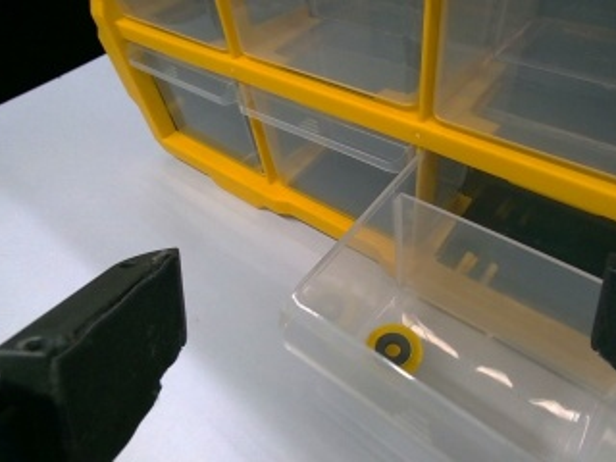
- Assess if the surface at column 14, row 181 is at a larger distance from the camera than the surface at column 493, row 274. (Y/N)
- Y
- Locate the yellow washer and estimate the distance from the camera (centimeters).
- column 395, row 345, 20.9 cm
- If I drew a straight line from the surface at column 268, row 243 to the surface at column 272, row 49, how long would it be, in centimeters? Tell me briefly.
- ~13.6 cm
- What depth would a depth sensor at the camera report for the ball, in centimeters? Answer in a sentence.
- I can't answer that: there isn't a ball in the photo.
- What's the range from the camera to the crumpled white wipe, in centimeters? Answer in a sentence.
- I can't see the crumpled white wipe here.
